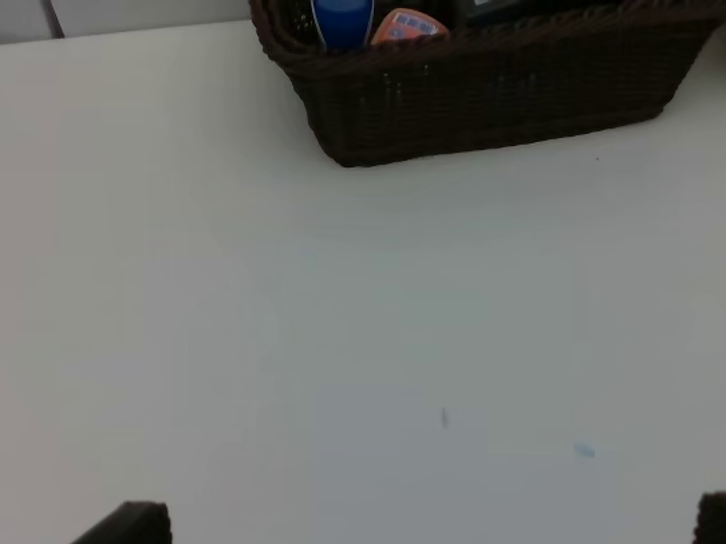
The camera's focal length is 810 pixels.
To center the dark basket @ (509,87) on the tool axis, the gripper moves 2.2 inches right and 0.8 inches up.
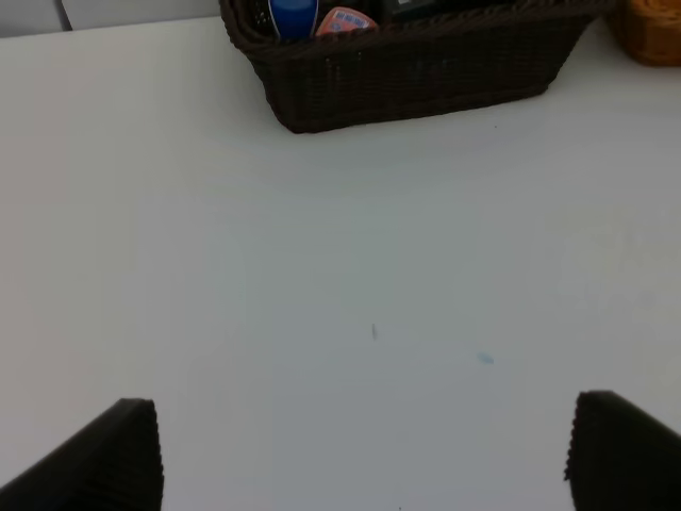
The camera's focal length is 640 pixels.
To center the dark basket @ (426,75) on the tool axis, the gripper moves 2.2 inches right and 0.6 inches up.
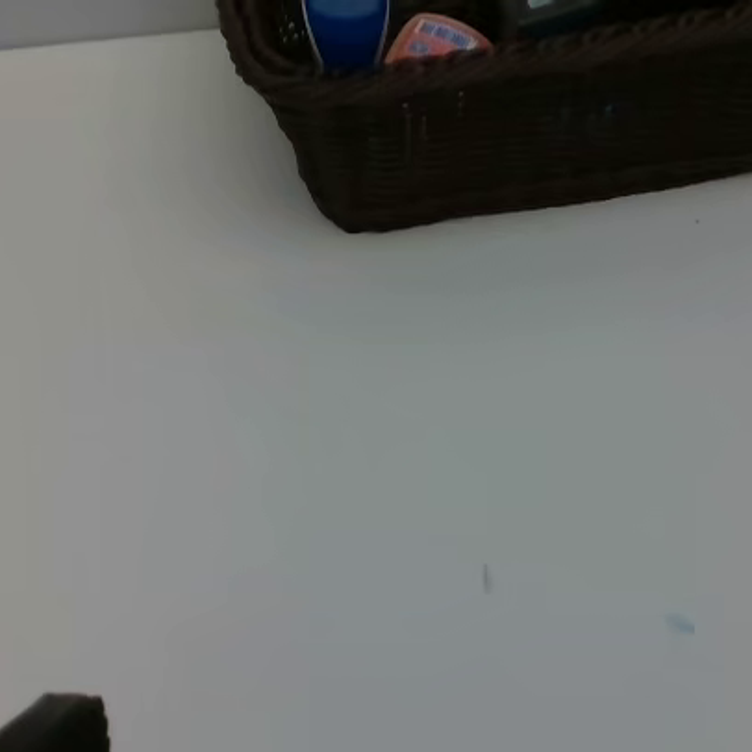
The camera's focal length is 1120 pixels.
To center the dark brown basket @ (578,128) on the tool axis, the gripper moves 2.2 inches right and 0.6 inches up.
